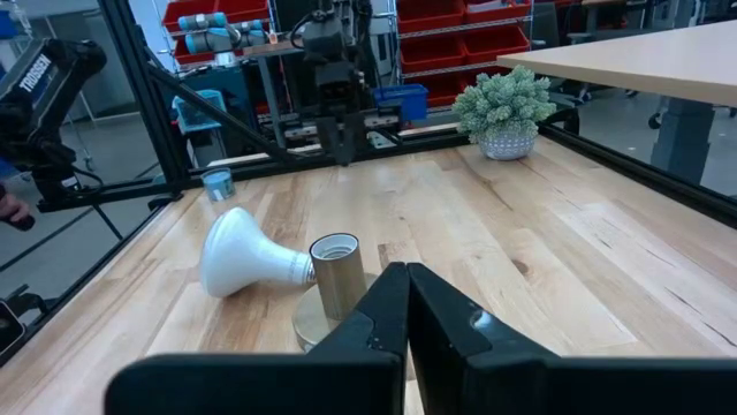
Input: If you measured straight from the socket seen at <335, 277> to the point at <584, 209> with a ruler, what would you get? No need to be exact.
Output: In the real scene, the socket seen at <335, 277> and the point at <584, 209> are separated by 0.33 m, point to point.
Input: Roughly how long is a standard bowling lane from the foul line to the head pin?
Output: About 18 metres (60 feet).
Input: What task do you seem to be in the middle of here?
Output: I seem to be working on putting a light bulb into a socket or taking it out.
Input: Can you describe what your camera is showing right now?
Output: A white bulb lies beside an upright metallic socket on a round base on a wooden table, with a potted plant, robot arms and red storage bins further back.
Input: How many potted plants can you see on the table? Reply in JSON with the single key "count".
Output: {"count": 1}
